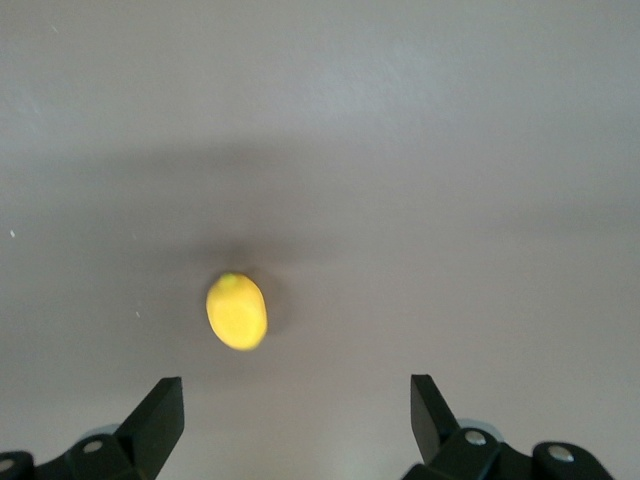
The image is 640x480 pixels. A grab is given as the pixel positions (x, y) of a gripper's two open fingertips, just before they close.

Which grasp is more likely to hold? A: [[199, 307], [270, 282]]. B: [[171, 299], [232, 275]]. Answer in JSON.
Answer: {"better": "A", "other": "finger_hits_object"}

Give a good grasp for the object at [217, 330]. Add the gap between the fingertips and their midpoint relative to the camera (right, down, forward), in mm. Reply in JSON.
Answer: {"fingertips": [[204, 312], [275, 316]], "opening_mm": 81, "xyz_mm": [-94, 83, 442]}

